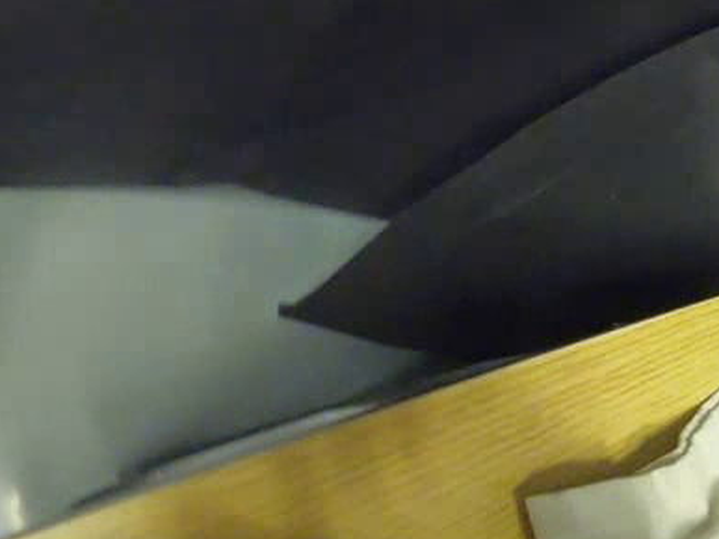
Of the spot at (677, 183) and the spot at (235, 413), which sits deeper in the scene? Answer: The spot at (235, 413).
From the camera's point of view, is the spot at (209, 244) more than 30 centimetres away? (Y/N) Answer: Y.
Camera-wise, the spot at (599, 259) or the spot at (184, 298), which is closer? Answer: The spot at (599, 259).
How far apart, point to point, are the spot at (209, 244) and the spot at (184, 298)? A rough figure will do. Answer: About 7 centimetres.
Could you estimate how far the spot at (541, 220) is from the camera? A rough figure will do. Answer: About 52 centimetres.
